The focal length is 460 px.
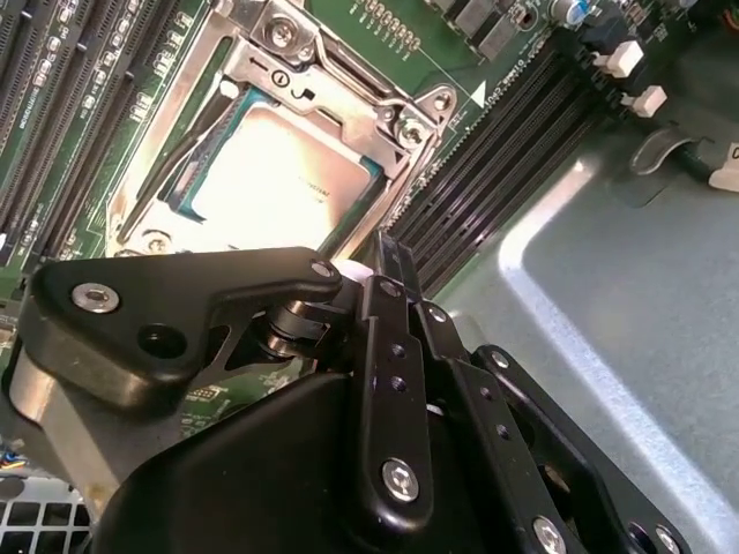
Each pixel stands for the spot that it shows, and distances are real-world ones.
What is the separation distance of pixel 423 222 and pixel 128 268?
10.8 centimetres

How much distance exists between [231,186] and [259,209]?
0.42 inches

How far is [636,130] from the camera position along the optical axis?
157 millimetres

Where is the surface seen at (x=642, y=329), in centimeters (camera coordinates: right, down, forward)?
(8.4, 1.6, 13.9)

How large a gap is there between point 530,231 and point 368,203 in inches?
2.82

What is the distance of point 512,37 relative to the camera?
0.430 ft

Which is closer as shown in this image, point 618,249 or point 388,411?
point 388,411

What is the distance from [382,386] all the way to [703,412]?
0.10 m

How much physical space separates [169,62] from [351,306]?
0.07m

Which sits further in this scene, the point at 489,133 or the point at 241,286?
the point at 489,133

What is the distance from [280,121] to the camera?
0.12 metres

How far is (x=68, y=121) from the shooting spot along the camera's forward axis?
11.0 cm

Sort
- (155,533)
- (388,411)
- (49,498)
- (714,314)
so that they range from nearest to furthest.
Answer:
(155,533)
(388,411)
(714,314)
(49,498)

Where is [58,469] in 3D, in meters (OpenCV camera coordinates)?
(-0.046, 0.029, 0.067)

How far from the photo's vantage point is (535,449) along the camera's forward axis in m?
0.10

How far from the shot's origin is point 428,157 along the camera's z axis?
0.15 meters

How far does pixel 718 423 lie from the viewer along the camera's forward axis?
0.387ft

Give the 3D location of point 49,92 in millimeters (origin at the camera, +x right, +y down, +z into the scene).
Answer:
(-74, -43, 105)

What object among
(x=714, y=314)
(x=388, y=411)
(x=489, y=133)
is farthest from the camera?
(x=489, y=133)

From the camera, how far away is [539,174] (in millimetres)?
166

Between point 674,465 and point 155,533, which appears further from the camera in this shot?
point 674,465

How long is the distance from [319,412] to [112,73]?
93 mm

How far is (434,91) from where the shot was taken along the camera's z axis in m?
0.13
